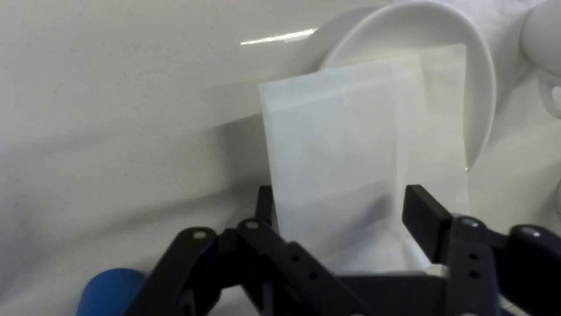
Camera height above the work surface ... 14.9 centimeters
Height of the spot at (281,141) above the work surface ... 2.0 centimeters
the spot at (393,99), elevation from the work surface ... 1.6 centimeters
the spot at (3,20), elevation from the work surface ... 0.0 centimeters
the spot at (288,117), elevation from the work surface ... 2.0 centimeters
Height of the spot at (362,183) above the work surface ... 1.7 centimeters
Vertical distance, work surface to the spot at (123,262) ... 0.0 centimeters
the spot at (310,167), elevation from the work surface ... 2.1 centimeters
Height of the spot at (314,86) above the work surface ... 1.9 centimeters
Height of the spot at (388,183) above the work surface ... 1.6 centimeters
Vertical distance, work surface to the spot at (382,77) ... 1.7 centimeters
